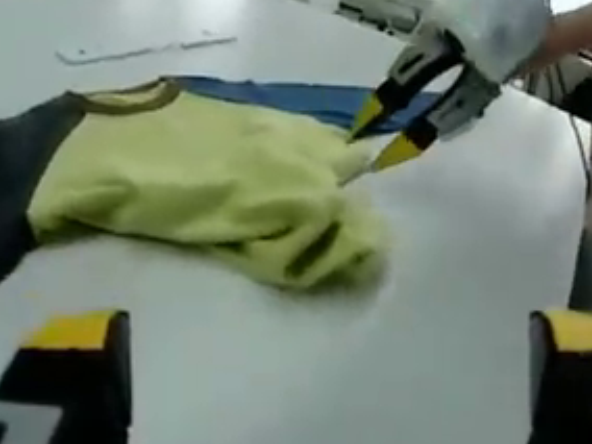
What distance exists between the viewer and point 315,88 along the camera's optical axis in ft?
1.812

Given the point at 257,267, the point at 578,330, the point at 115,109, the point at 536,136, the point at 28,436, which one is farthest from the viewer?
the point at 536,136

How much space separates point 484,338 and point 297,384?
0.427ft

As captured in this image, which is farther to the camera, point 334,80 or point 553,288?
point 334,80

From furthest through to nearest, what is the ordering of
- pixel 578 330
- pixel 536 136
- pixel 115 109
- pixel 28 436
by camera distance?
pixel 536 136, pixel 115 109, pixel 578 330, pixel 28 436

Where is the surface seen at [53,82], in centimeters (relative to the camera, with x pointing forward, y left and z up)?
(41.8, 27.4, 14.1)

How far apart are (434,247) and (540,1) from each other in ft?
0.673

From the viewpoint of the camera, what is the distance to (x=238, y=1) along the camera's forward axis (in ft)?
2.985

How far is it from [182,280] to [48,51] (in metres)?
0.419

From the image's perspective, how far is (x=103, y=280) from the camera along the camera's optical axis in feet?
0.802

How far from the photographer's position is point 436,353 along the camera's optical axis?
253 millimetres

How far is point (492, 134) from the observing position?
22.37 inches

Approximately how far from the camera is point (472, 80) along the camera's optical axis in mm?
324

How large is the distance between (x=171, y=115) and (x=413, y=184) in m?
0.244

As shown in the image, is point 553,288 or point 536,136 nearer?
point 553,288

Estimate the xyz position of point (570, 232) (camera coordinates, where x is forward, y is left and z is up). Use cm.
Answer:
(39.1, -27.9, -2.3)

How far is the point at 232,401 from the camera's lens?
20.6cm

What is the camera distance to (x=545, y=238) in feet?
1.230

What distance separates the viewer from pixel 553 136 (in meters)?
0.620

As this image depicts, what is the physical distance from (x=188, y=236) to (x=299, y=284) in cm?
7.8

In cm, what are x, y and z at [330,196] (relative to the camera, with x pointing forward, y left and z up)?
(28.1, -2.2, 1.6)

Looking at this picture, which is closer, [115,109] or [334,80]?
[115,109]
